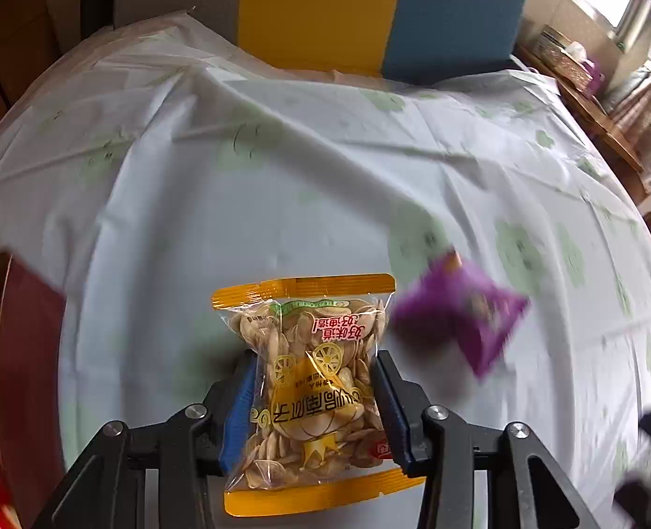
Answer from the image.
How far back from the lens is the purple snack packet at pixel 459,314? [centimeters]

About 13.8 centimeters.

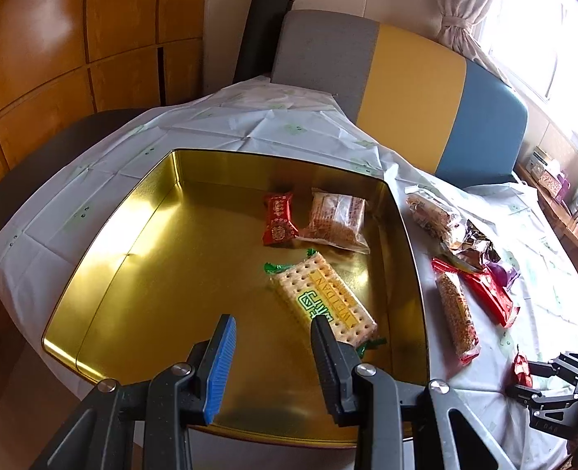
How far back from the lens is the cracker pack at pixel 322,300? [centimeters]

About 19.6 centimeters.

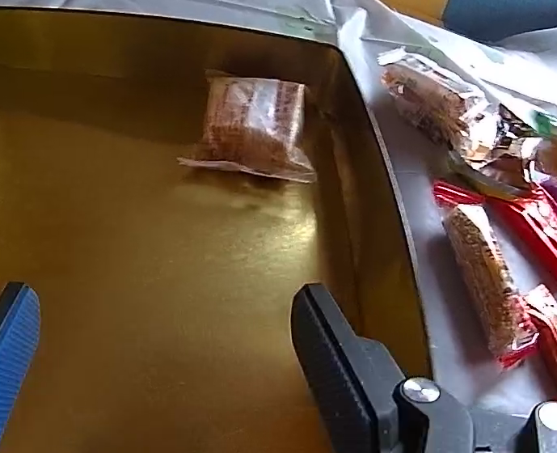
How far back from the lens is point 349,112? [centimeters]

About 31.0 centimeters.

